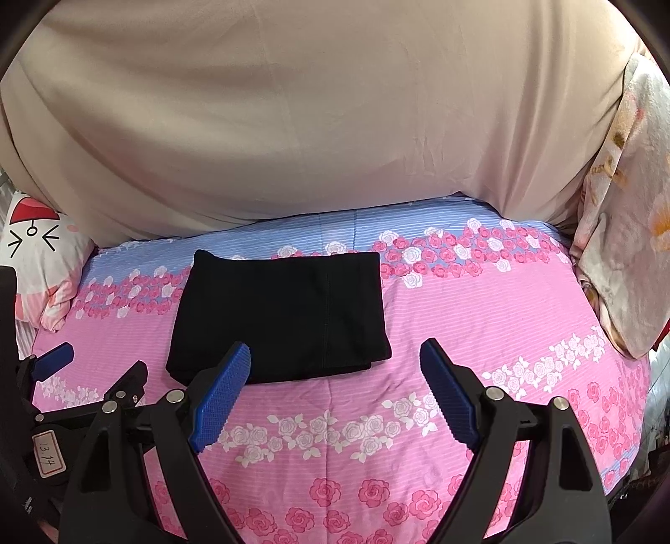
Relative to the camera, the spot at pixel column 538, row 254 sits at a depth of 16.0 in.
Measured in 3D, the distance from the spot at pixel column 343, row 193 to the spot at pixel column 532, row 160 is 14.7 in.
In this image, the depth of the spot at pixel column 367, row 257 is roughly 14.4 in.
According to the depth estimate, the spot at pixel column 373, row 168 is 14.3 in from the camera.
